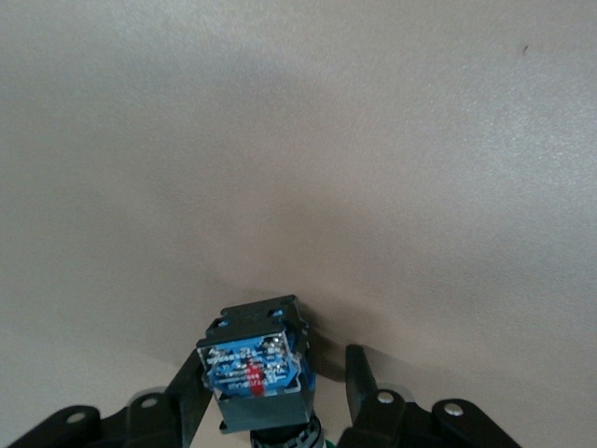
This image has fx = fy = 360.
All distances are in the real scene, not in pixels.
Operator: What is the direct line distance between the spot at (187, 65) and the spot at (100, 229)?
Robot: 7.4 cm.
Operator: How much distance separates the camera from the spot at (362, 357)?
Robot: 14.5 cm.
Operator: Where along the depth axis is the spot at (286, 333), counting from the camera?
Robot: 12.7 cm.
